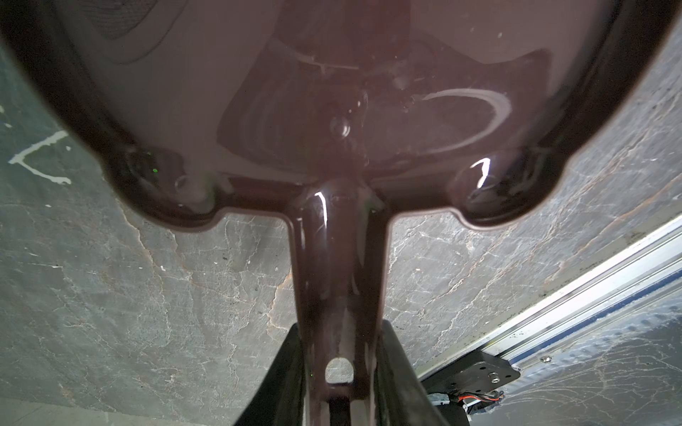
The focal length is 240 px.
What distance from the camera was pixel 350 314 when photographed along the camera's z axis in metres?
0.078

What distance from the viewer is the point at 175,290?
0.578ft

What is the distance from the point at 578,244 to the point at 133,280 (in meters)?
0.312

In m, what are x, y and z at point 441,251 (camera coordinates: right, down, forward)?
(0.069, 0.031, 0.163)

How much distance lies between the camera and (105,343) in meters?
0.214

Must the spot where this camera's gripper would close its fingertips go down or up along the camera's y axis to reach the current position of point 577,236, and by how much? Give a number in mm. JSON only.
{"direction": "up", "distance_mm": 30}

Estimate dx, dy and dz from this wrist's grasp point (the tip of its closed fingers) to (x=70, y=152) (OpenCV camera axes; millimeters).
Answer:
(-133, -74, 23)

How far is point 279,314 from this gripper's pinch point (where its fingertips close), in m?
0.119

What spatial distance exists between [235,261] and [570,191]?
0.212 meters

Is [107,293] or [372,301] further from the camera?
[107,293]

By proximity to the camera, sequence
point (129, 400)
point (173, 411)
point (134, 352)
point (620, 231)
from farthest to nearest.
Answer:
point (173, 411), point (129, 400), point (134, 352), point (620, 231)

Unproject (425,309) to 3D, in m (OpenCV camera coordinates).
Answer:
(0.071, 0.083, 0.199)

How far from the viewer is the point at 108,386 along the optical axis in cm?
26.1

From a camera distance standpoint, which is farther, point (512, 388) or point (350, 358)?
point (512, 388)

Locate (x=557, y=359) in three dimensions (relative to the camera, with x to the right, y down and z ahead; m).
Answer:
(0.227, 0.153, 0.250)

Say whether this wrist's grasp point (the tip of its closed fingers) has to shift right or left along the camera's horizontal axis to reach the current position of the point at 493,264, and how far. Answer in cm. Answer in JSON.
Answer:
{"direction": "right", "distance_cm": 11.1}

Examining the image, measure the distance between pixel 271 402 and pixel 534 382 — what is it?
374 mm

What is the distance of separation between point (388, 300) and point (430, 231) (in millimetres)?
70

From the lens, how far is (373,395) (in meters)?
0.067

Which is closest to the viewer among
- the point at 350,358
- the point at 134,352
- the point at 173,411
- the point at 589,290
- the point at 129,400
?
the point at 350,358

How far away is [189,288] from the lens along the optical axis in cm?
17.5

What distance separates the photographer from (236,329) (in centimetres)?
20.7

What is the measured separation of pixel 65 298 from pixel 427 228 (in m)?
0.267

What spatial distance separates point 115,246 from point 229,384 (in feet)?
0.667

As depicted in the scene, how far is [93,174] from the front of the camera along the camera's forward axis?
0.408 feet

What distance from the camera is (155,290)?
0.576 ft
